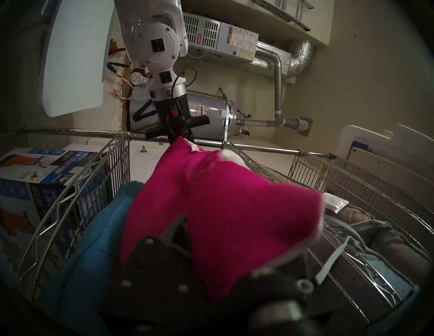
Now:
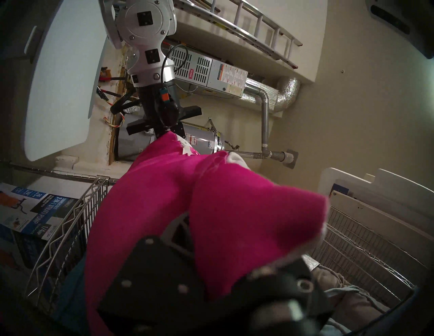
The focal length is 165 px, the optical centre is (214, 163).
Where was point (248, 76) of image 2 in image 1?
[259, 39]
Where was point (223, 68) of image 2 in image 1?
[232, 31]
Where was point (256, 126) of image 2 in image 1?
[268, 92]
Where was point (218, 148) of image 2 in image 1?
[230, 117]
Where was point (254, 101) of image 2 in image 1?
[266, 65]
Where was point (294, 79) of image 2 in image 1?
[307, 42]
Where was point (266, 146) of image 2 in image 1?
[280, 113]
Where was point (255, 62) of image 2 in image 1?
[266, 25]
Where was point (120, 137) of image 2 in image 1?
[131, 111]
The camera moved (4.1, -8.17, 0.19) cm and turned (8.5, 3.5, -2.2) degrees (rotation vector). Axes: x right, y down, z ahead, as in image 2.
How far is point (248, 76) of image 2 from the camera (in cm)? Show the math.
Match in image 1: (259, 39)
Lens distortion: too large to triangulate
Depth by eye: about 265.6 cm
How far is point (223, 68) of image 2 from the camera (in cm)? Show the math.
Match in image 1: (232, 31)
Lens distortion: too large to triangulate
Depth by eye: about 192.8 cm
